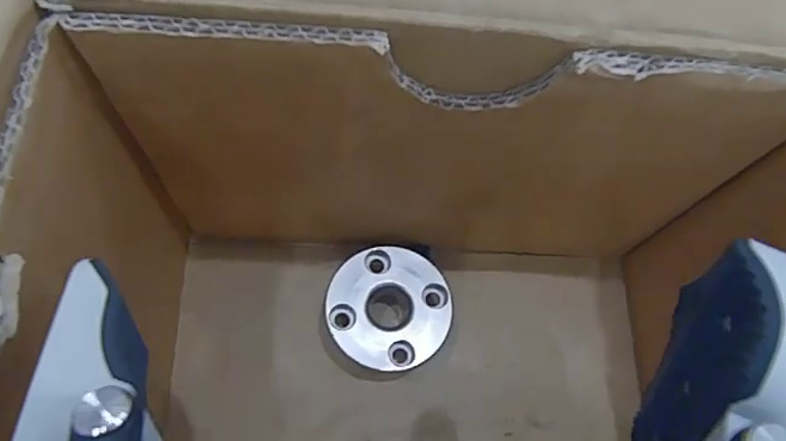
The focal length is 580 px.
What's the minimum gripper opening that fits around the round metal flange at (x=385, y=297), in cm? About 5.7 cm.
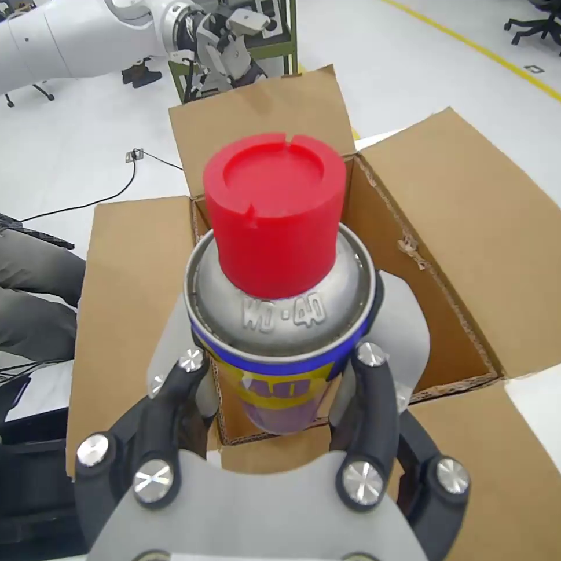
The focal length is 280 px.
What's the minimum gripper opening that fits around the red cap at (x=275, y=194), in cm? About 3.3 cm.
